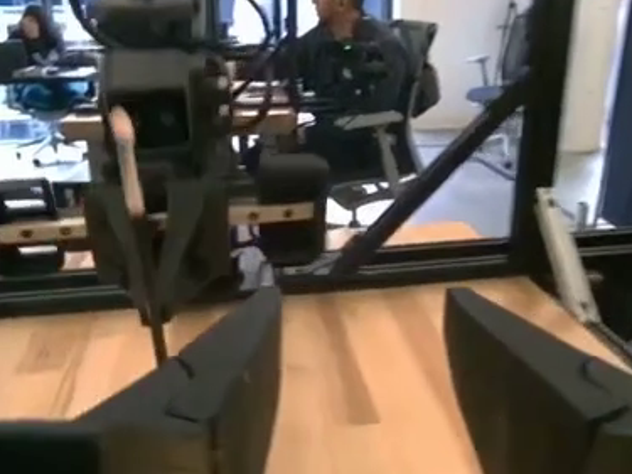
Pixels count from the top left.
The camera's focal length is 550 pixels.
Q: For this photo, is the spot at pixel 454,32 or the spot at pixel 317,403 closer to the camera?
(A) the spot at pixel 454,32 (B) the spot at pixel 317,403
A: B
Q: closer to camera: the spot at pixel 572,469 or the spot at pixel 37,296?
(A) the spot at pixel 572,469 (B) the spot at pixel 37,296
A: A
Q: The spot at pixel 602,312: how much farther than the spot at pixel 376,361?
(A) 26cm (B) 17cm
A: B
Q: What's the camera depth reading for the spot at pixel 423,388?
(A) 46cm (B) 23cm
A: A
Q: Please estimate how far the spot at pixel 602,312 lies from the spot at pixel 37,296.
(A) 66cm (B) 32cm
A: A
